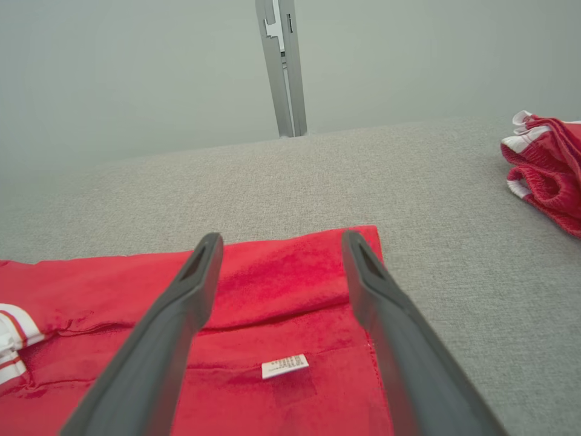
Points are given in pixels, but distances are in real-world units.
Any idea how far point (192, 392) is from point (212, 211)? A rough figure will do. -> 188mm
How far does point (406, 114) lie from the point of view of this shot? A rough figure will do. -> 745mm
How much further from the camera does point (457, 243) appear to be than point (242, 342)? A rough figure will do. -> 50mm
What's the camera depth reading for point (192, 392)? A rough figure will do. -> 189mm
which of point (102, 306) and point (212, 211) does the camera see from farther away -> point (212, 211)
what is distance of point (18, 341) to the camera
A rough figure will do. -> 213mm
